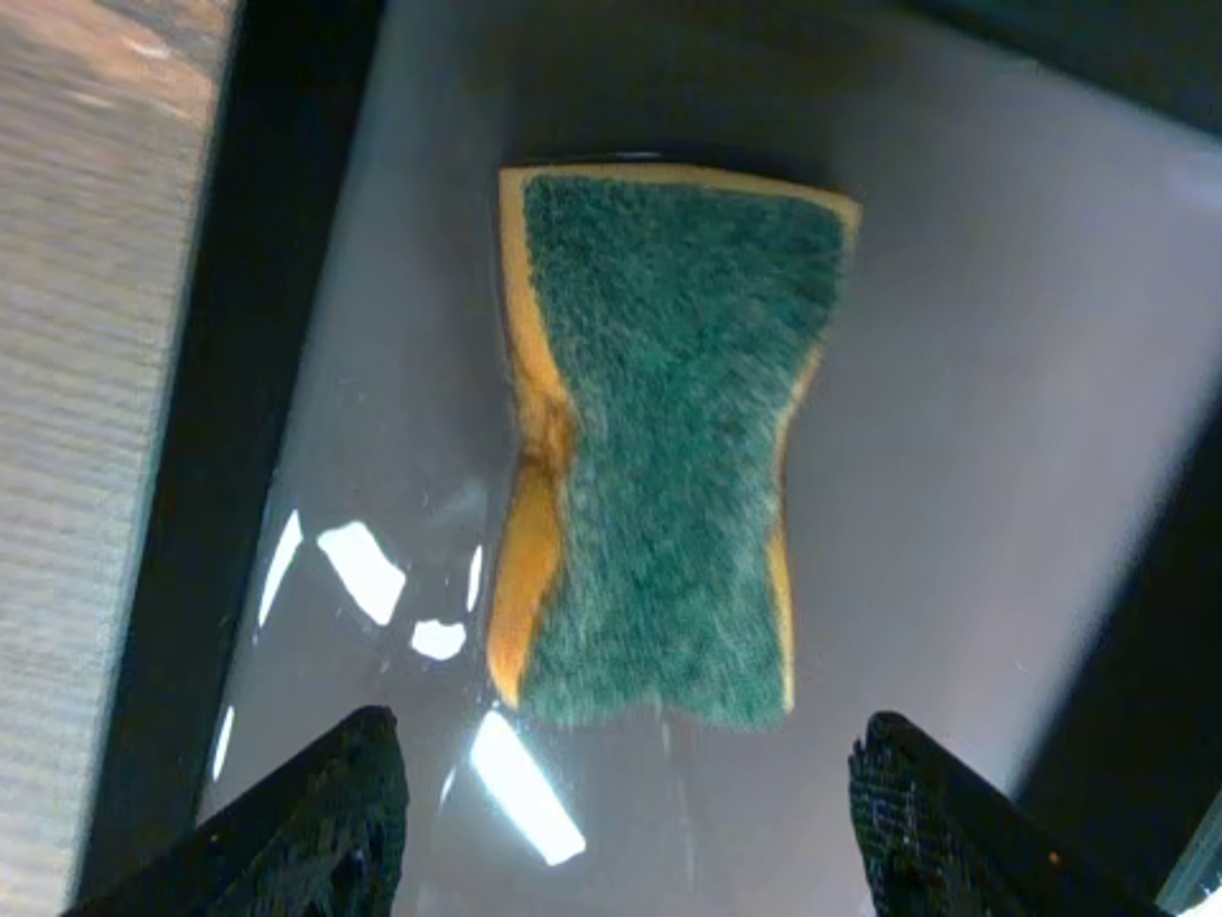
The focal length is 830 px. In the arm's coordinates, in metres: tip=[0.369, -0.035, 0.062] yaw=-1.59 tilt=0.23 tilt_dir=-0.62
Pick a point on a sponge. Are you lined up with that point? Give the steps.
Sponge: pixel (670, 258)
Going straight down, the gripper lands at: (593, 603)
Offset right in the picture ≈ 0.012 m
Offset up in the picture ≈ 0.054 m
Picture right, in the arm's axes = (cos(yaw), sin(yaw)) = (cos(-1.59), sin(-1.59)) = (-0.019, -1.000)
Picture up, in the arm's axes = (-sin(yaw), cos(yaw)) = (1.000, -0.019)
Move = offset right * picture right + offset up * picture up = 0.012 * (-0.019, -1.000) + 0.054 * (1.000, -0.019) = (0.054, -0.013) m
New position = tip + move = (0.369, -0.035) + (0.054, -0.013) = (0.423, -0.048) m
Distance to move = sqrt(0.054^2 + (-0.013)^2) = 0.056 m
Lined up (within 0.02 m)? 0.056 >= 0.02, so no
